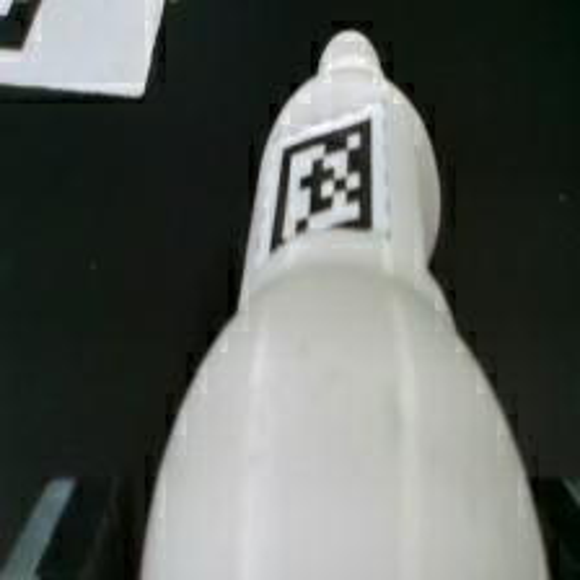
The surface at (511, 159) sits 5.6 in from the camera.
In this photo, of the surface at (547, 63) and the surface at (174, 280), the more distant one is the surface at (547, 63).
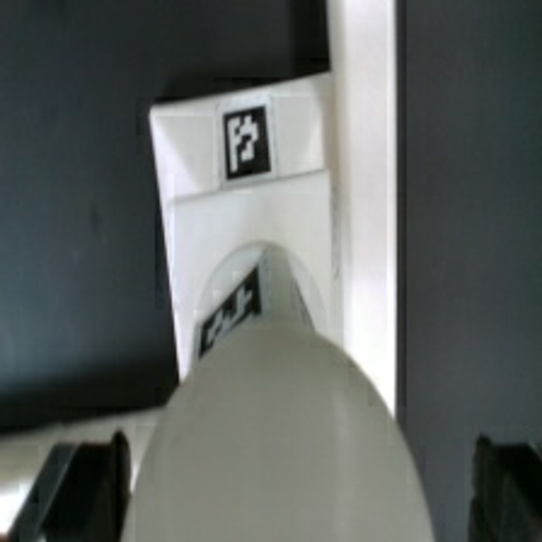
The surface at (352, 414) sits 2.9 in from the camera.
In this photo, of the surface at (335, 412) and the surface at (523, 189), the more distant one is the surface at (523, 189).
